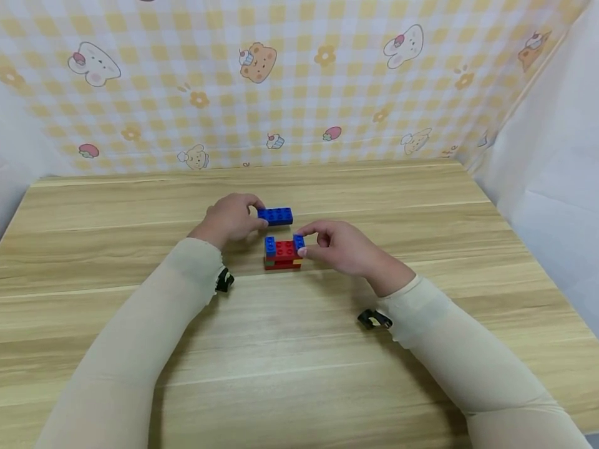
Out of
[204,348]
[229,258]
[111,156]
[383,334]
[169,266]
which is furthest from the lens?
[111,156]

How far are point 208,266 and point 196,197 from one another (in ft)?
0.845

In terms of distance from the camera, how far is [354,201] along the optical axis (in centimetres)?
62.9

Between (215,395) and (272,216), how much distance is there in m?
0.319

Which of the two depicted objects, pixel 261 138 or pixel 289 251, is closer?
pixel 289 251

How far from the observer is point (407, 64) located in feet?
1.768

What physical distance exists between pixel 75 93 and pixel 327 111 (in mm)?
452

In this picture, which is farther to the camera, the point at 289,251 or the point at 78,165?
the point at 78,165

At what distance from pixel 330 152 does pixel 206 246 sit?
16.51 inches

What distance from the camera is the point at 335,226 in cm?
44.7

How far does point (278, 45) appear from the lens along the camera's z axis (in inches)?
18.65

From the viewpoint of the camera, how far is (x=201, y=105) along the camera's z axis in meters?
0.522

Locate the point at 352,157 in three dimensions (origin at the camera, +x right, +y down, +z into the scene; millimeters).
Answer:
(125, -178, 709)

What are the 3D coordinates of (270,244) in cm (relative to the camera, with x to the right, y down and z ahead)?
(-4.6, 3.5, 46.4)

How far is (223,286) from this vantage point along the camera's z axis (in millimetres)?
433

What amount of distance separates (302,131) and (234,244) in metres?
0.306

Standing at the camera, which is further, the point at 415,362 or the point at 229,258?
the point at 229,258

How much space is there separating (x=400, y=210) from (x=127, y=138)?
57.7 centimetres

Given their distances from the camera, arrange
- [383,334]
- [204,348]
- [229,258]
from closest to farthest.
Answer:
[204,348], [383,334], [229,258]

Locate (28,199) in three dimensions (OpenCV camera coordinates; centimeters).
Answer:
(-55.4, -5.7, 54.2)

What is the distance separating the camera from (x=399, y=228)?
0.600 meters

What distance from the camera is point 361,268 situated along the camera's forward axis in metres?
0.399

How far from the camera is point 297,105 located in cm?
57.4
